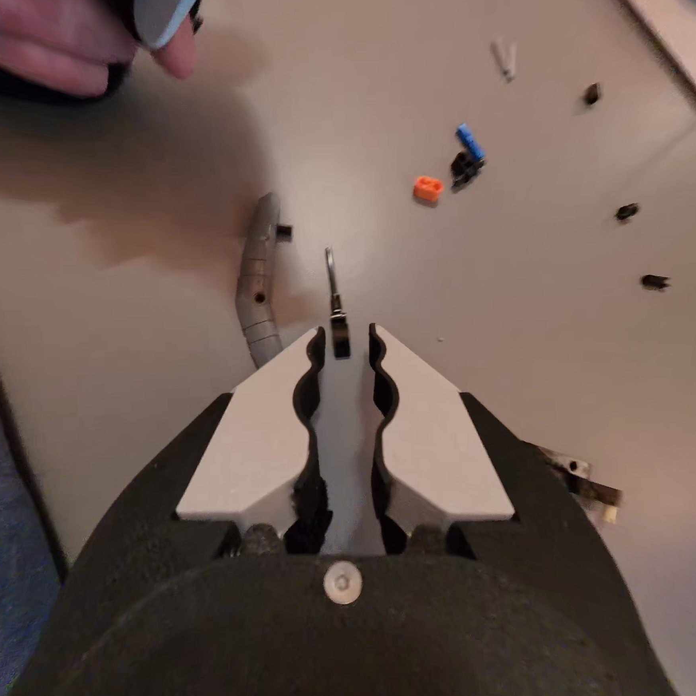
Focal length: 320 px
Using depth, how far is the spot at pixel (151, 422) from the black connector at (463, 167)? Measure in centimetres. Reply in plain English.
Answer:
~21.1 cm
In this picture, how far from the camera is the blue pin at (469, 141)? Measure in centimetres. Reply in plain English.
Answer:
Looks like 19.3 cm.
the depth at the black connector at (463, 167)? Measure in centimetres. Reply in plain English.
Answer:
The camera is 18.6 cm from the black connector at (463, 167).
How far does the blue pin at (469, 141) sit from the small black pin at (284, 230)? Measure in centimetres. Reply in plain English.
Answer:
It's about 12.2 cm.
Along the viewing direction, how far away is the small black pin at (284, 230)? Measure in centimetres. Reply in plain English.
Answer:
It's roughly 17.0 cm from the lens.
What's the camera depth reading for the spot at pixel (669, 50)? Measure in centimetres. Reply in plain English.
Answer:
The spot at pixel (669, 50) sits about 22.7 cm away.
Let me know the depth of the orange brick at (428, 188). Measure in centimetres. Reply in plain English.
Answer:
Looks like 18.0 cm.
What's the depth of the spot at pixel (151, 422) in this frame? Measure in centimetres. Reply in plain English.
Answer:
14.8 cm, roughly.
